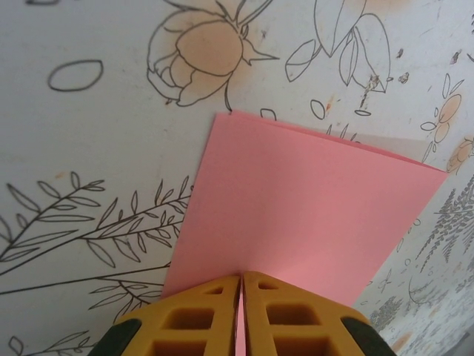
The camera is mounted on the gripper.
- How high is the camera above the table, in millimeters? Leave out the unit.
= 53
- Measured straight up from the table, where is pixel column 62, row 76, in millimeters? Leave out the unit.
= 0
